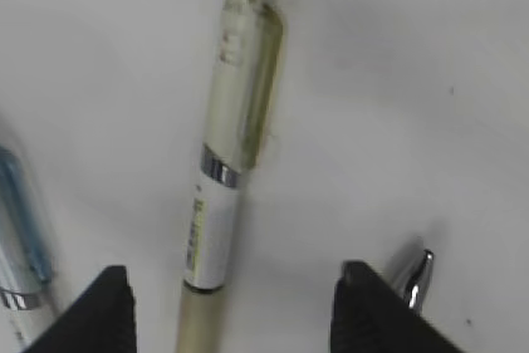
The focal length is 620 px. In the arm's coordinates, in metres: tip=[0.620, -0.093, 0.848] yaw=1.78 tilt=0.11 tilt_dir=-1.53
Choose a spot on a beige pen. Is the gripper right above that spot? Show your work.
Beige pen: at (221, 212)
Spot straight below the gripper: (244, 181)
Gap right in the picture: about -0.006 m
Gap up in the picture: about -0.009 m
Picture right, in the arm's axes = (cos(yaw), sin(yaw)) = (cos(1.78), sin(1.78)) = (-0.208, 0.978)
Picture up, in the arm's axes = (-sin(yaw), cos(yaw)) = (-0.978, -0.208)
Move = gap right * picture right + gap up * picture up = -0.006 * (-0.208, 0.978) + (-0.009) * (-0.978, -0.208) = (0.010, -0.004) m
Goal = tip + move = (0.620, -0.093) + (0.010, -0.004) = (0.630, -0.097) m
Distance to move = sqrt(0.010^2 + (-0.004)^2) = 0.011 m
Lined up (within 0.02 m)? 0.011 < 0.02, so yes
